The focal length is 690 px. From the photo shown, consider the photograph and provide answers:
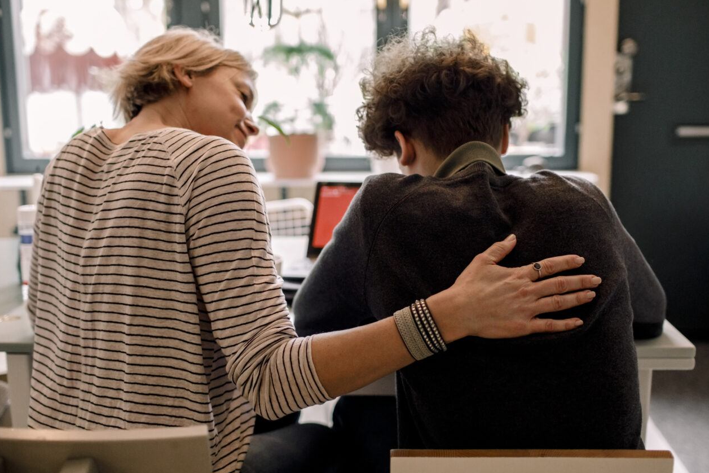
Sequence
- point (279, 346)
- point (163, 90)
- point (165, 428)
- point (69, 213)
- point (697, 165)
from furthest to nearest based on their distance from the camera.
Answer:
point (697, 165), point (163, 90), point (69, 213), point (279, 346), point (165, 428)

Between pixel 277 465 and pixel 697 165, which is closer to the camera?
pixel 277 465

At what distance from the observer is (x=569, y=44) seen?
11.4 ft

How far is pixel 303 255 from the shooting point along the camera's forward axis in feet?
6.73

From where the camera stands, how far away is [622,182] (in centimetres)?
354

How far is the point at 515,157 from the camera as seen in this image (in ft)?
12.0

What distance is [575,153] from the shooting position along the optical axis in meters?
3.59

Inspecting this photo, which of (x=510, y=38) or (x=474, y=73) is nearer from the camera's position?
(x=474, y=73)

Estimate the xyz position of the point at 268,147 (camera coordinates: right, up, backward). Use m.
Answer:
(-0.43, 0.44, -3.43)

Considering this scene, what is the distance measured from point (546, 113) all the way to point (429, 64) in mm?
2692

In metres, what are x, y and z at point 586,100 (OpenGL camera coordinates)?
(1.15, 0.67, -3.45)

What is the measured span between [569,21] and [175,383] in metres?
3.12

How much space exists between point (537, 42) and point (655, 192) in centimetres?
97

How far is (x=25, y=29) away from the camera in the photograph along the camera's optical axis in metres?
3.63

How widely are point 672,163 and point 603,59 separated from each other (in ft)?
2.06

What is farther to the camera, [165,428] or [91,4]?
[91,4]

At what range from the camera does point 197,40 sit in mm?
1257

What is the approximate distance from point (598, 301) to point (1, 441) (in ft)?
2.31

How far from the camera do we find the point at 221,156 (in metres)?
0.93

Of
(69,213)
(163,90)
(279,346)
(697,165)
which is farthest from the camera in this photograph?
(697,165)

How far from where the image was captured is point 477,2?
3.50 metres

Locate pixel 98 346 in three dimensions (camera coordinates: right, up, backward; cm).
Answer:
(-35, -15, -95)

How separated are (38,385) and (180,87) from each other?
0.55 m
